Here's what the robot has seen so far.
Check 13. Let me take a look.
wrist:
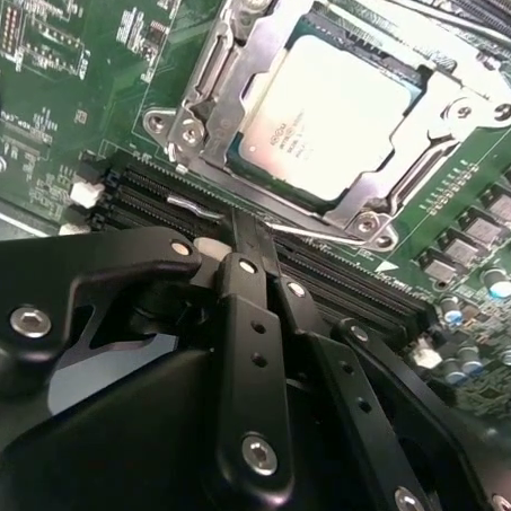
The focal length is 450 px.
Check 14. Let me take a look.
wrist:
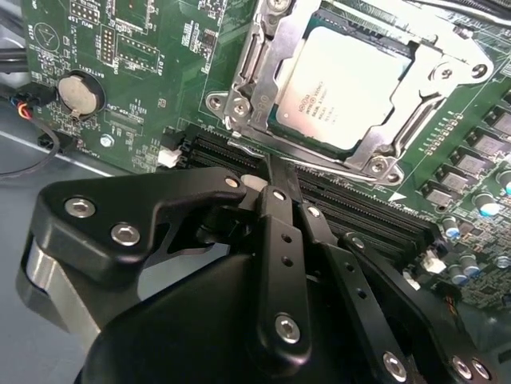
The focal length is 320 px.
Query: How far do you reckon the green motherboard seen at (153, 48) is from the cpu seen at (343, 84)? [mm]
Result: 86 millimetres
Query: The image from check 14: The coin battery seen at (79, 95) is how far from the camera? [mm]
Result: 157 millimetres
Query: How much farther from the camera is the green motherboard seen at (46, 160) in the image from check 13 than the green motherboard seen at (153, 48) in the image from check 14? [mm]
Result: 32 millimetres
